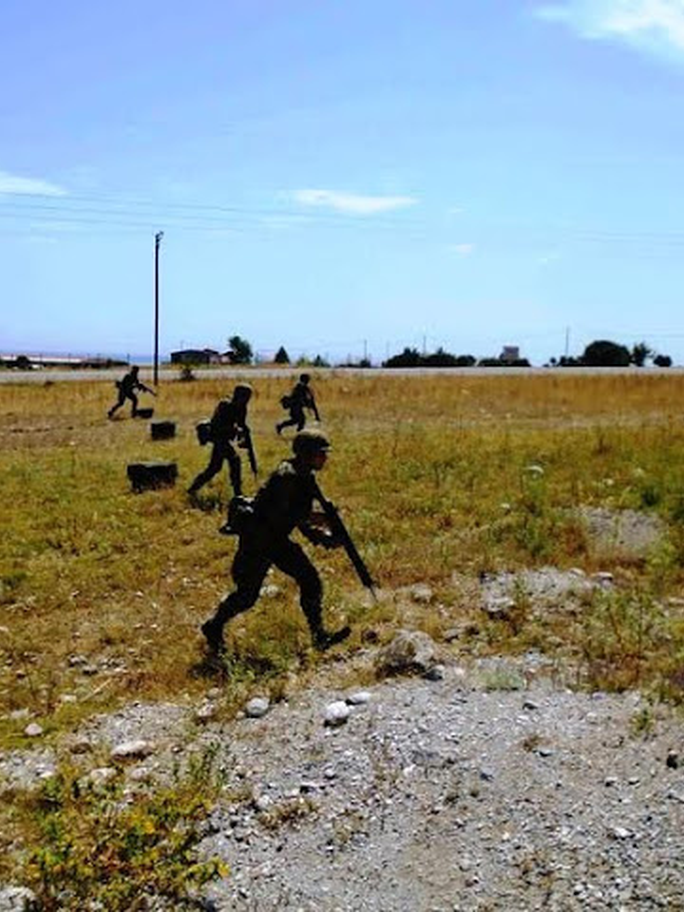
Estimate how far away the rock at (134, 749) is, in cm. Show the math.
Edge pixels: (110, 752), (154, 749)
Actual size ~ 25.6 cm
Size in the image = sqrt((154 - 110)**2 + (752 - 749)**2) = 44 px
Focal length ~ 820 px
Distance from the camera = focal length * actual size / size in the image = 820 * 25.6 / 44 = 477.1 cm
